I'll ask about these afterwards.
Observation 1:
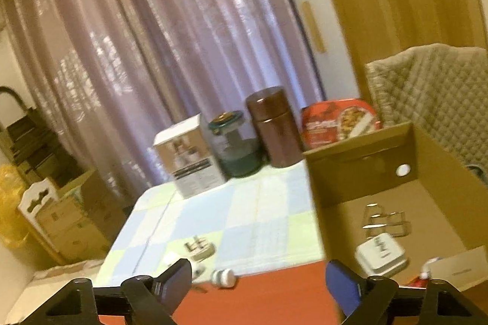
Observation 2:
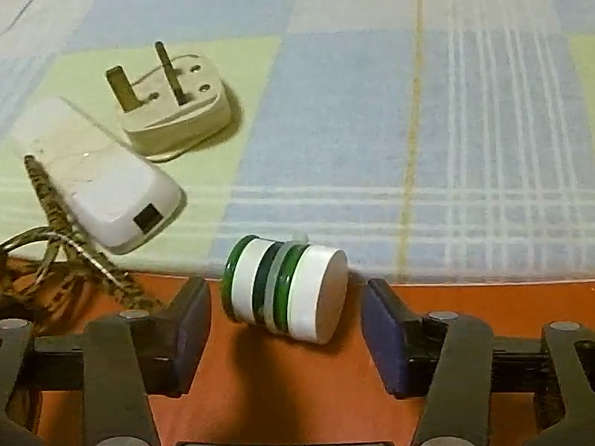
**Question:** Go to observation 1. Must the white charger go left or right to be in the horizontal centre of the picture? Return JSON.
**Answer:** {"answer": "left"}

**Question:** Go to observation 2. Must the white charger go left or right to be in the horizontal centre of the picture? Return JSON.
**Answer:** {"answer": "right"}

